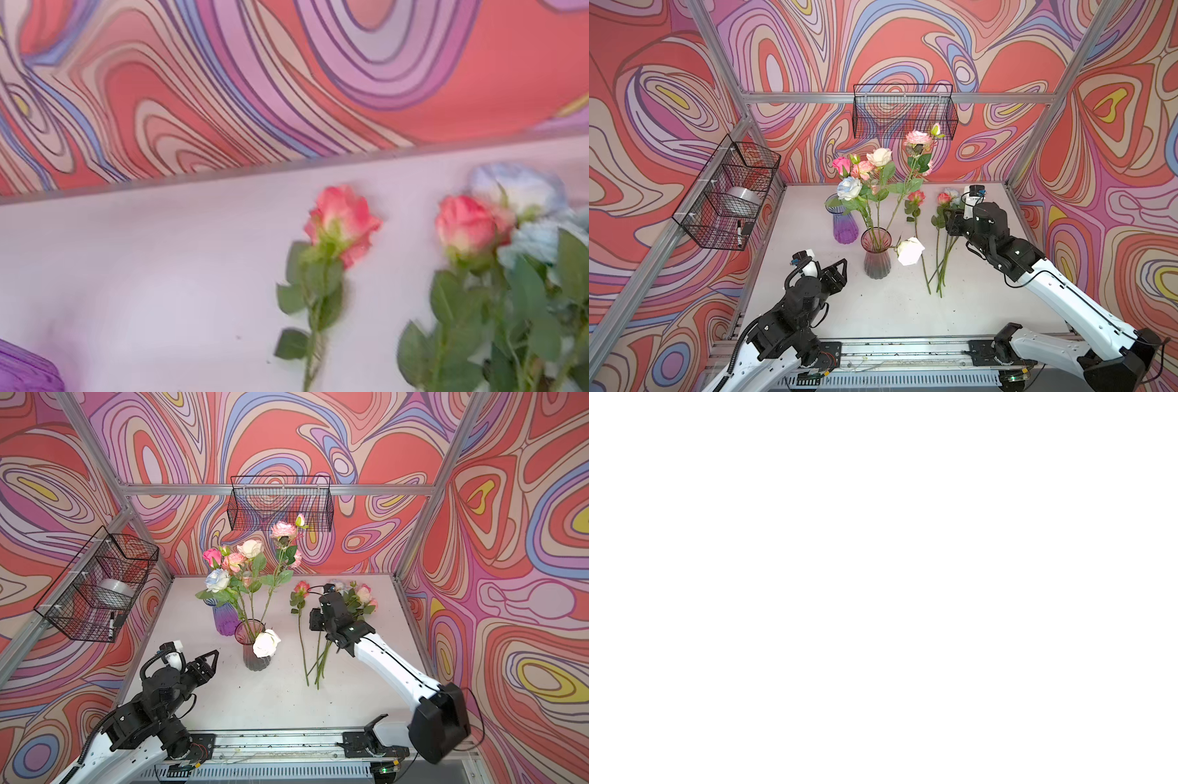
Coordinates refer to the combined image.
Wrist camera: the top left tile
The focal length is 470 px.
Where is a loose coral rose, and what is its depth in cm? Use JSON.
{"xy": [339, 226], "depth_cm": 47.3}
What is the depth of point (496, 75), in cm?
50.6
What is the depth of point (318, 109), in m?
0.57
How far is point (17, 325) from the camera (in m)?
0.58
